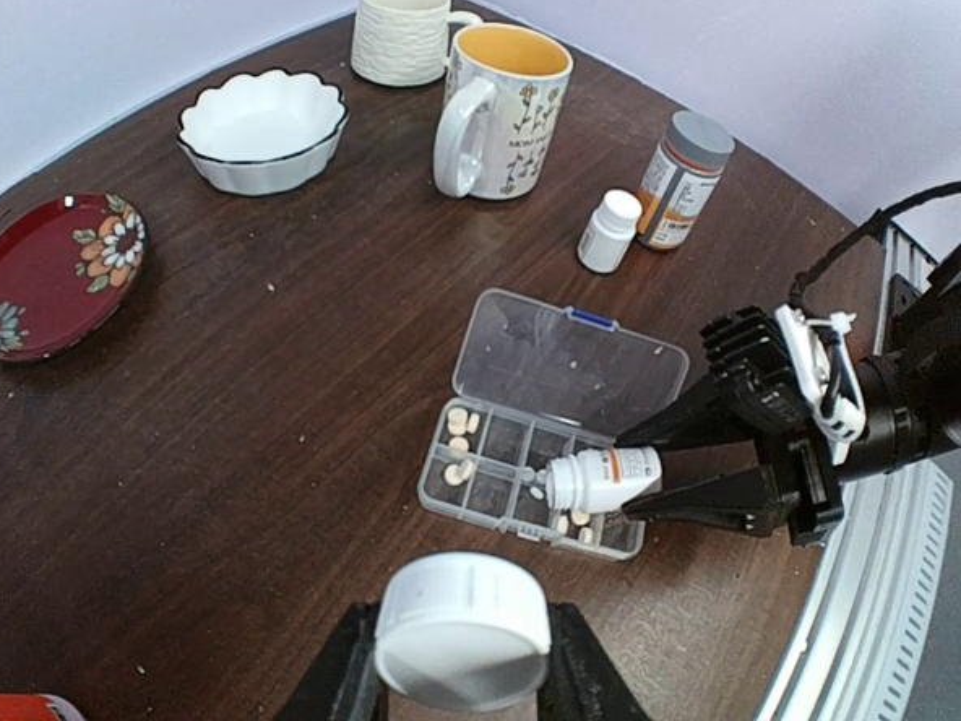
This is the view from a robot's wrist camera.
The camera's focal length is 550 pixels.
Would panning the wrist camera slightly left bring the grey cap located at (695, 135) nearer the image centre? no
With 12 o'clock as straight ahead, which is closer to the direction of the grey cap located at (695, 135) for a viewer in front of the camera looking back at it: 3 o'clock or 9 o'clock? 9 o'clock
